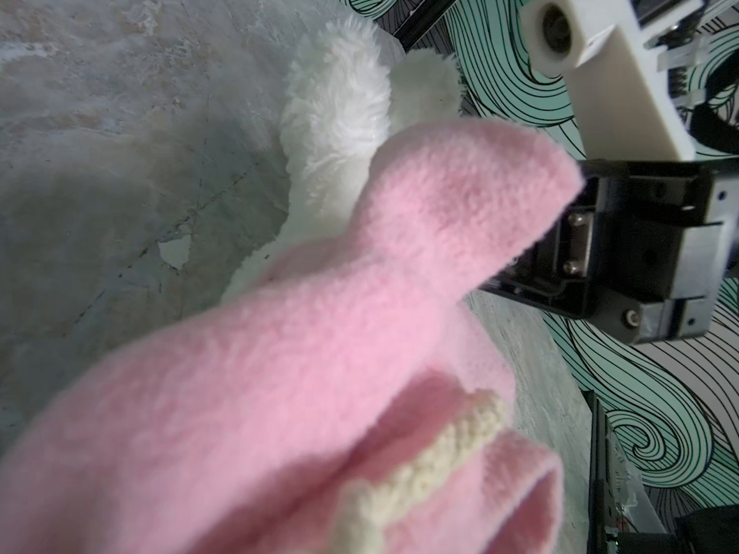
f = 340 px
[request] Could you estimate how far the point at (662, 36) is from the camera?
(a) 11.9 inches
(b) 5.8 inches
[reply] (b)
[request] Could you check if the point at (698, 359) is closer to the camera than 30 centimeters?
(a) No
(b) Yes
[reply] (a)
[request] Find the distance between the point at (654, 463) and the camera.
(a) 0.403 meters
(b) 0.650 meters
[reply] (b)
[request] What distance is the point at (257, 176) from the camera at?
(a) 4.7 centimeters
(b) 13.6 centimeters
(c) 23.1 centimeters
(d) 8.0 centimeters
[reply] (c)
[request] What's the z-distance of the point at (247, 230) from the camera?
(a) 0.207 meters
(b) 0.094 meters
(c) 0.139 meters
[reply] (a)
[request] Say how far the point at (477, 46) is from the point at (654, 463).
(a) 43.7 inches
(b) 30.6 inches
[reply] (b)
